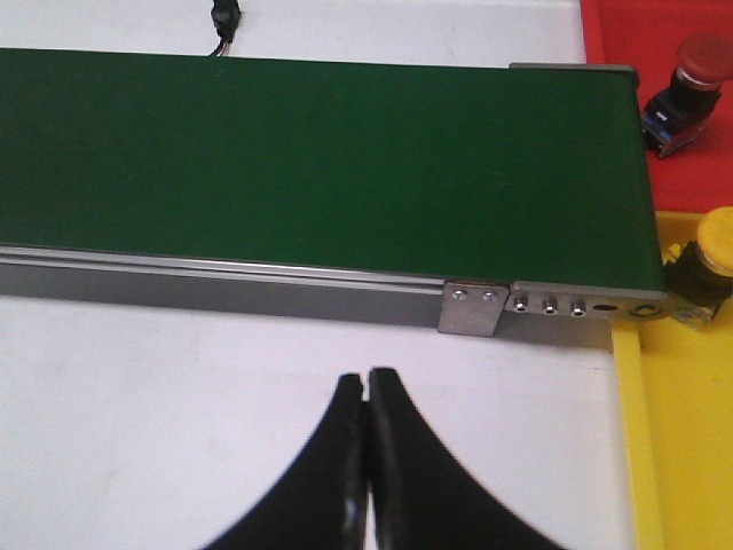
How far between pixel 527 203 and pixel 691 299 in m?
0.111

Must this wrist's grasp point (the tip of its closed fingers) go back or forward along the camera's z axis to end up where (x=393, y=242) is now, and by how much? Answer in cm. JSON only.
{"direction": "forward", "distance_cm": 18.5}

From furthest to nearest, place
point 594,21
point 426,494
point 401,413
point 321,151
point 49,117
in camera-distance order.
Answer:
point 594,21 > point 49,117 > point 321,151 > point 401,413 > point 426,494

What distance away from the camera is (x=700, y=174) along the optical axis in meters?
0.393

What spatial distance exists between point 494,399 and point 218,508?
165 mm

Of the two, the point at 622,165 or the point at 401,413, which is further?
the point at 622,165

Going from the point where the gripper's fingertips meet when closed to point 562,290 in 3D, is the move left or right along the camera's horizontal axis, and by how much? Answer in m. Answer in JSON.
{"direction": "right", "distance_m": 0.096}

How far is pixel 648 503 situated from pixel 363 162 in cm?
22.8

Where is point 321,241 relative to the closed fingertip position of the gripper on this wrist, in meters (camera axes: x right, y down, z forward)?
(-0.026, -0.043, 0.187)

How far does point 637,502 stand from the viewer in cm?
27.5

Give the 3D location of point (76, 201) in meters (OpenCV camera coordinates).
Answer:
(-0.163, -0.034, 0.323)

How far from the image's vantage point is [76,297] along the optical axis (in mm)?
371

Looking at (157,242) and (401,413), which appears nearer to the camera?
(401,413)

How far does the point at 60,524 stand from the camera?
12.19 inches

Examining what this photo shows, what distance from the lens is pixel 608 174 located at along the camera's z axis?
31.4cm

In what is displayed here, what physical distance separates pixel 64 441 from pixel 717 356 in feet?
1.259

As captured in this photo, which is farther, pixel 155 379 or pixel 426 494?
pixel 155 379

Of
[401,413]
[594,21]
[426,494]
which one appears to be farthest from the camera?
[594,21]

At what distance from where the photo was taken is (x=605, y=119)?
332 mm

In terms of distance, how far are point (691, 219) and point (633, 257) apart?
8.4 centimetres

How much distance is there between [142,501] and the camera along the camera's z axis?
0.313 meters

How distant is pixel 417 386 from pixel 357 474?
26.1 centimetres

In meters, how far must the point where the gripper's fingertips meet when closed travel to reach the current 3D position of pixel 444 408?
0.222

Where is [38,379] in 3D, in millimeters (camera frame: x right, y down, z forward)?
(-199, 73, 349)

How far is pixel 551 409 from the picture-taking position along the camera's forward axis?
0.324 metres

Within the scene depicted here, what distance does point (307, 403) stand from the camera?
0.333m

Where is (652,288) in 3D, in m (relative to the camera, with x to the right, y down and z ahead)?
(0.143, 0.013, 0.281)
